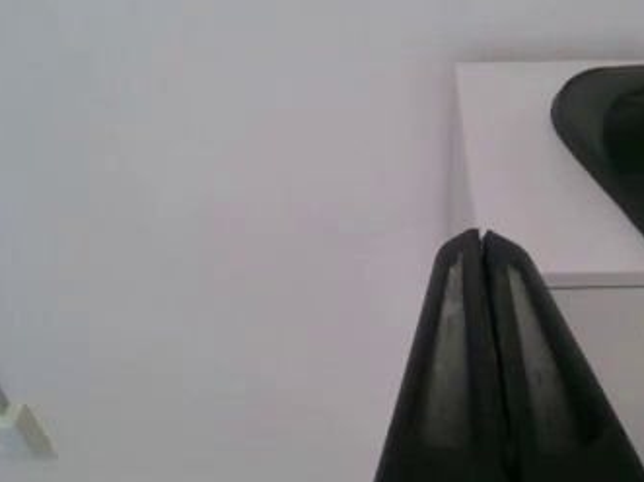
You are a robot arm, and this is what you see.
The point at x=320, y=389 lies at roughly 68 centimetres from the camera.
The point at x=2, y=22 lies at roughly 49 centimetres from the camera.
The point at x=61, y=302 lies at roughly 64 centimetres from the camera.
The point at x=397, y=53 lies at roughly 47 centimetres from the camera.
